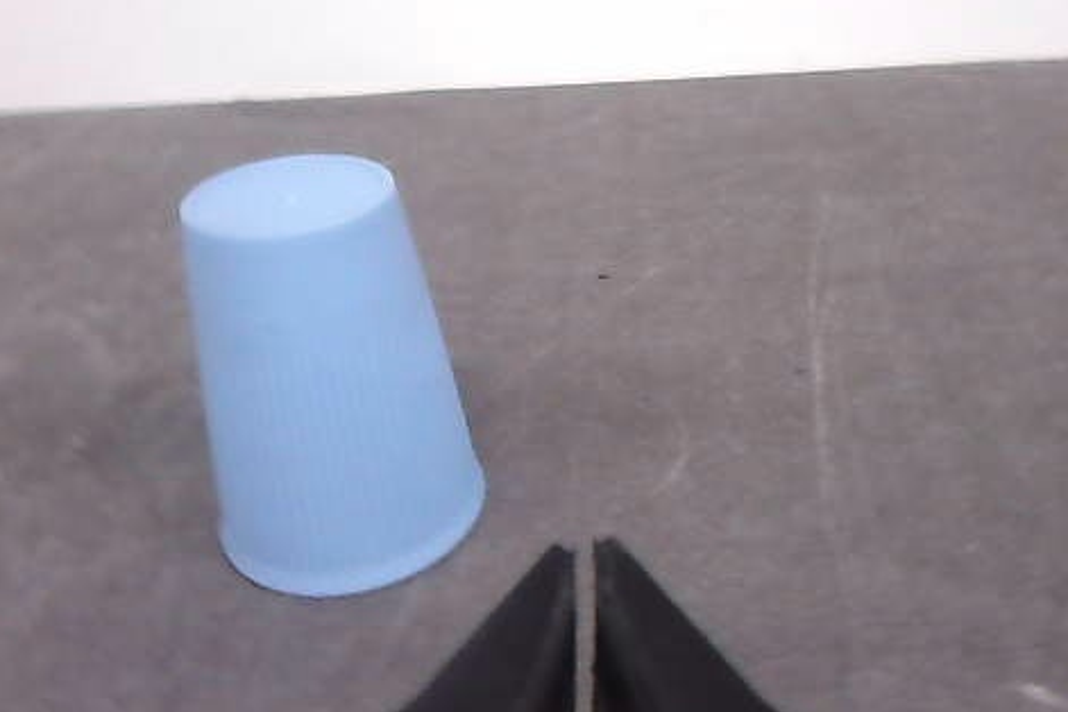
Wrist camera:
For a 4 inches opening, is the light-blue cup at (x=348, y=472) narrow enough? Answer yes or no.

yes

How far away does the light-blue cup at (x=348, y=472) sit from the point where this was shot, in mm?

around 282 millimetres

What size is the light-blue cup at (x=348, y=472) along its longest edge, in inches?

around 4.9 inches

